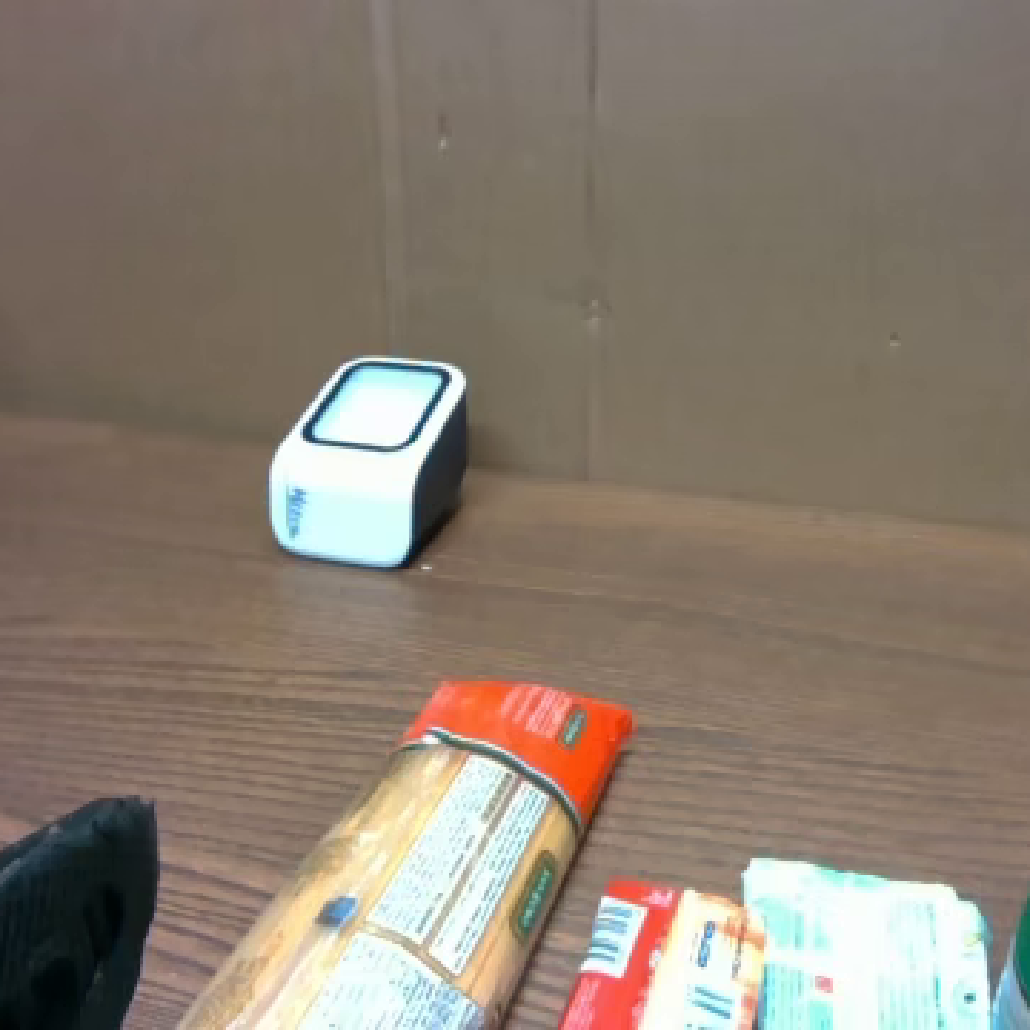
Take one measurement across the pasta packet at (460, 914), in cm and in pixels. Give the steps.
Real size ≈ 7.6 cm
Edge pixels: (341, 822), (527, 965)
Apparent size = √((527 - 341)² + (965 - 822)²) = 235 px
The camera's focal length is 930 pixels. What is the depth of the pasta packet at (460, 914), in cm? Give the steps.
Distance = focal length × real size / apparent size = 930 × 7.6 / 235 = 30.1 cm
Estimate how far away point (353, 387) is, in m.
0.57
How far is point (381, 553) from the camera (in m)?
0.53
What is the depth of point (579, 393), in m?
0.64
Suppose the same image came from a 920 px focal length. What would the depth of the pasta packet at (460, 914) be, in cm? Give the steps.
Distance = focal length × real size / apparent size = 920 × 7.6 / 235 = 29.8 cm
